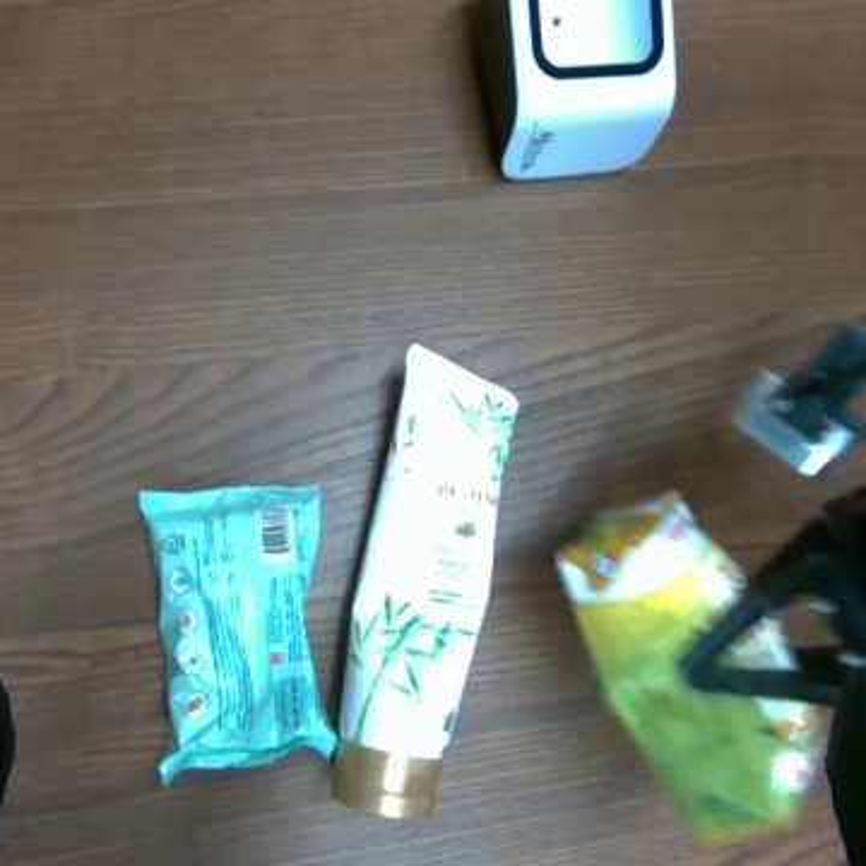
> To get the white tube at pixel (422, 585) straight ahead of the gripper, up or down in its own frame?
To aim directly at the white tube at pixel (422, 585), the end effector must shift, in its own frame, down.
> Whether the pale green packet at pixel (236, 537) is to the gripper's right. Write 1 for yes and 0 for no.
0
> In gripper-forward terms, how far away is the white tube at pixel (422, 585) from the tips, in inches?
The white tube at pixel (422, 585): 8.9 in.
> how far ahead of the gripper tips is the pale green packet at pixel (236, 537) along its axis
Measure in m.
0.236 m from the fingertips.
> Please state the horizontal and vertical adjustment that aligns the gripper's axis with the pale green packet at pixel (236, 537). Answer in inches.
Shift 3.1 in to the left and 5.2 in down.
